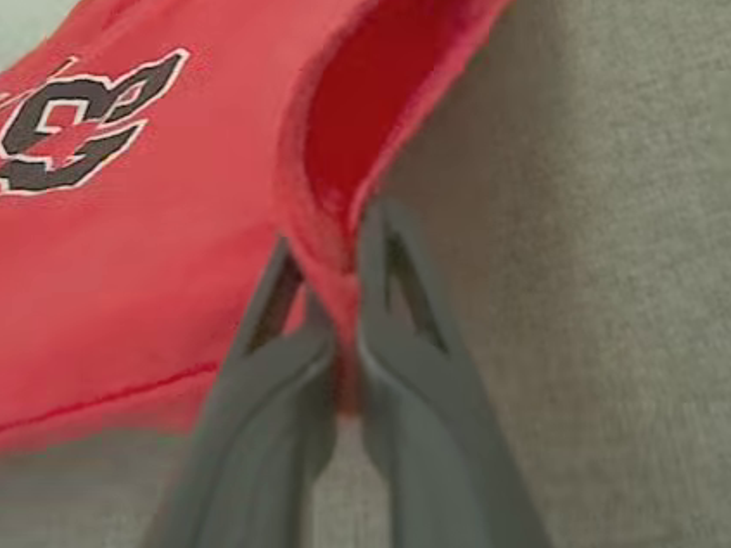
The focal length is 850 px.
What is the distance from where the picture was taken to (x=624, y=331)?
168 mm

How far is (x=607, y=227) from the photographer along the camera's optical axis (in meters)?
0.18

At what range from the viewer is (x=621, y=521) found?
0.490ft

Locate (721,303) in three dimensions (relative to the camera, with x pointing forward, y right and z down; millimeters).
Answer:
(161, 67, 5)

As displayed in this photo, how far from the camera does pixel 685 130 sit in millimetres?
189

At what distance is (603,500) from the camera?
0.15 meters

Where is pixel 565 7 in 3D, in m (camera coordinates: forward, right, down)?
(0.240, 0.058, -0.077)

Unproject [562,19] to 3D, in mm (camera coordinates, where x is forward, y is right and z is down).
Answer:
(237, 56, -73)

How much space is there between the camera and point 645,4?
222 mm

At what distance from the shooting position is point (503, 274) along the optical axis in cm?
19.3

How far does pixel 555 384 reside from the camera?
170 mm

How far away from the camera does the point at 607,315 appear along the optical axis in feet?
0.56
